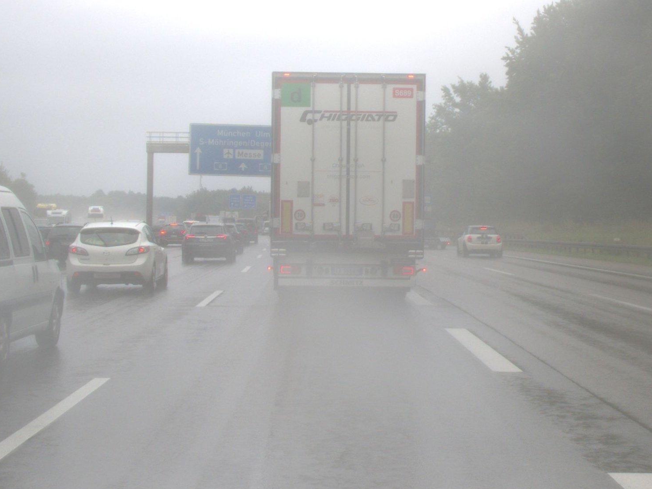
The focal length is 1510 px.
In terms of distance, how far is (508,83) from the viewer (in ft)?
82.9

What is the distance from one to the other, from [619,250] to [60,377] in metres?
63.0

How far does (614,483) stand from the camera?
8648 millimetres

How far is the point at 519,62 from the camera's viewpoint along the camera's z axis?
25.1m

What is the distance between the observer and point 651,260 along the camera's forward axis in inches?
2520

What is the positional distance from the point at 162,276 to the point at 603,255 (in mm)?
47045

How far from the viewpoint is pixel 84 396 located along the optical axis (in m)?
12.8

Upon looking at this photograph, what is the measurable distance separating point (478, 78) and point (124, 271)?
8655mm

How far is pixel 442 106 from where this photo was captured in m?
25.2

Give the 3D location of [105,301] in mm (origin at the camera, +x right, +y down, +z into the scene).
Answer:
(-4367, 1112, 30023)

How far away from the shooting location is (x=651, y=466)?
942 cm

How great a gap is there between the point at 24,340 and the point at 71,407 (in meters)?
3.28

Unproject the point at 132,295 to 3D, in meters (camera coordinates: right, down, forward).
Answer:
(-3.82, 1.01, 29.99)

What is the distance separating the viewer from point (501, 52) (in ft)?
82.1

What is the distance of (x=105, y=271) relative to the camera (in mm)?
29923

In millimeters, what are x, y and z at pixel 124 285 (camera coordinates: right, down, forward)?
(-3986, 813, 29975)
